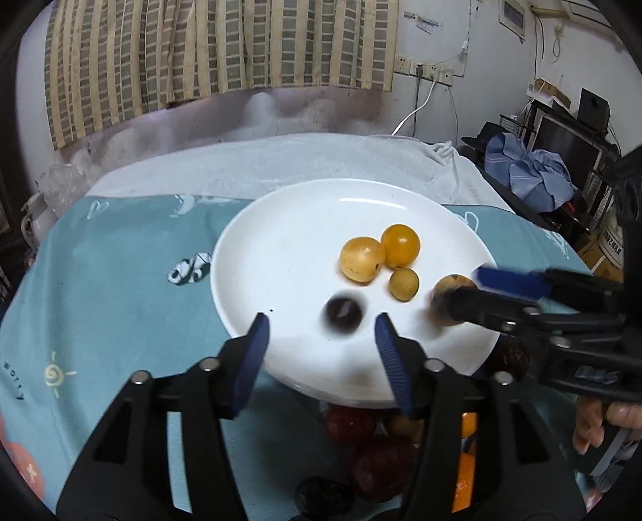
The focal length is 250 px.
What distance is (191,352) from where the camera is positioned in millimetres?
152

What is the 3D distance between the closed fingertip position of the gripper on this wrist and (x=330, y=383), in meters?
0.042

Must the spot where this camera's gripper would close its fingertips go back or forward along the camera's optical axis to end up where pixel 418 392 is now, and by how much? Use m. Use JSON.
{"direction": "back", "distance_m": 0.065}

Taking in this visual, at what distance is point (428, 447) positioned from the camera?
4.1 cm

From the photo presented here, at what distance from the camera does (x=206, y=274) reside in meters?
0.199

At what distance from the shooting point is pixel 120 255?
21.7cm

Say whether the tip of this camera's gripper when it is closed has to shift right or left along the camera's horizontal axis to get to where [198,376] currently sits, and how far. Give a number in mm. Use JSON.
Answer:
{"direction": "left", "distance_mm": 39}

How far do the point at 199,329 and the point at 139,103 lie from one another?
2.854 ft

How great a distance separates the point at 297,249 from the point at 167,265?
133 mm

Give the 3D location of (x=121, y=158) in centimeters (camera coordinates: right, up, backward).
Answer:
(-85.1, 40.8, -73.4)

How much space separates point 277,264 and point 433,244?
0.164 meters

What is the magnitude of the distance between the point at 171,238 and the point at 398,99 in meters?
1.060

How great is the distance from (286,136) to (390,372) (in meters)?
0.503

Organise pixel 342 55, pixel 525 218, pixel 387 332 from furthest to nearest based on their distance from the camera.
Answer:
pixel 342 55, pixel 525 218, pixel 387 332

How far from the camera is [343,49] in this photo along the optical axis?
0.593 metres

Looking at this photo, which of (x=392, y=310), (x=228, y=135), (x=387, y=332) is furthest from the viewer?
(x=228, y=135)

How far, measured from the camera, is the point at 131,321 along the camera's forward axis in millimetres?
163

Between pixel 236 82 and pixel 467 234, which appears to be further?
pixel 236 82

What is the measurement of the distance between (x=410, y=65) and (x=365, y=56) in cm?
28.1

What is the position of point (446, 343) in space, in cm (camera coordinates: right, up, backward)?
(9.7, -6.9, -16.4)

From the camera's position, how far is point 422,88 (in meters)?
0.862

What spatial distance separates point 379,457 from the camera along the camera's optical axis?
8.9 cm

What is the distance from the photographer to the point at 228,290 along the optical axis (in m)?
0.173

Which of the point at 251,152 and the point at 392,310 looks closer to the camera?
the point at 392,310

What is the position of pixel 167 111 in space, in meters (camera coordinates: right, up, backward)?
(-0.591, 0.552, -0.697)

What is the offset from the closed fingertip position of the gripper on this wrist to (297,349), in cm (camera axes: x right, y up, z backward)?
(-1.6, -3.0, -2.8)

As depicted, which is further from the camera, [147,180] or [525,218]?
[147,180]
